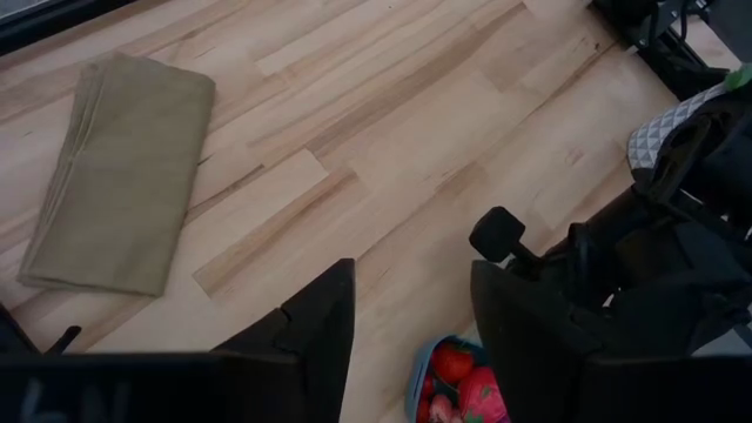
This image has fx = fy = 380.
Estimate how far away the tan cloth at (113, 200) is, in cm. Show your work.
Actual span ≈ 23.8 cm
Edge pixels: (89, 289), (152, 60)
Apparent span = sqrt((152 - 89)^2 + (289 - 60)^2) = 238 px
Depth = focal length * actual span / apparent span = 380 * 23.8 / 238 = 38.0 cm
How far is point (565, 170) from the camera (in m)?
0.52
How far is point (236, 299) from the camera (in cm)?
37.8
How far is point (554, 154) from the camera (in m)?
0.52
